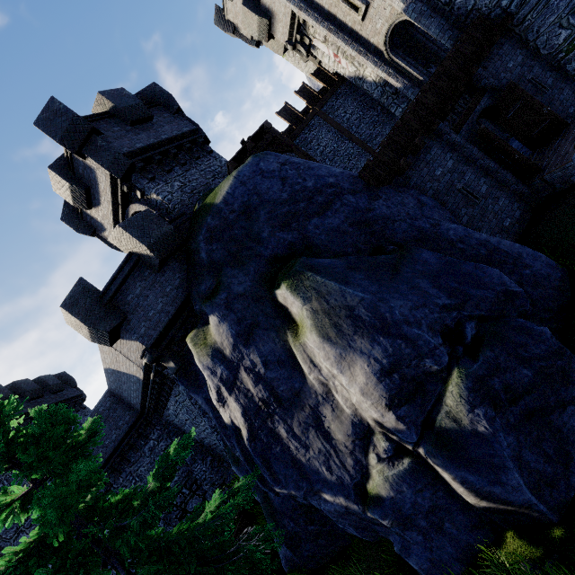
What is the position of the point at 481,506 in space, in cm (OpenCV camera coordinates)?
(348, 394, 517)

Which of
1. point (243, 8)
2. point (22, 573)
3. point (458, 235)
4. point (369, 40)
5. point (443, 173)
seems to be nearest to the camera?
point (22, 573)

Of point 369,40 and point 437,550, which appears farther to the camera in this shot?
point 369,40

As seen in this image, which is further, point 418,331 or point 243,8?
point 243,8

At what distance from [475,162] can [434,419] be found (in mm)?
9389

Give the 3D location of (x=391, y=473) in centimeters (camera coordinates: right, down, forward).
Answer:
(211, 377, 584)

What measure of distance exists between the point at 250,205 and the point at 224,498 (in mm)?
8421

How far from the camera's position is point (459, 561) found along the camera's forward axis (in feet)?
17.5

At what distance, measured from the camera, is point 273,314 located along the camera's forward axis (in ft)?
25.7

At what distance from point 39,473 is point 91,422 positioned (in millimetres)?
1645

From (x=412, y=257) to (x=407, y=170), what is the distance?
14.2 ft

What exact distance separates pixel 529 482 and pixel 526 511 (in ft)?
1.79

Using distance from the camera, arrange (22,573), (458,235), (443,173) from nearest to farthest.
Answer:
1. (22,573)
2. (458,235)
3. (443,173)

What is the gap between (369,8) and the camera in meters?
13.8

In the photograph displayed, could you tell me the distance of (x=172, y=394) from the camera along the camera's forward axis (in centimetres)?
1416

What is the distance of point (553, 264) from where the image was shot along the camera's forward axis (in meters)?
7.50

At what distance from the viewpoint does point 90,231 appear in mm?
15086

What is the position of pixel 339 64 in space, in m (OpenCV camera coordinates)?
(3.07, -13.26, 17.08)

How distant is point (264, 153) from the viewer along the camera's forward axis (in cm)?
1076

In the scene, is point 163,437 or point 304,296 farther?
point 163,437

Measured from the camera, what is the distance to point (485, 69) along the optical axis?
36.6 feet

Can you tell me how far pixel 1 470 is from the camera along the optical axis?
5961 millimetres

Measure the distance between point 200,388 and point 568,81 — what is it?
18.8m
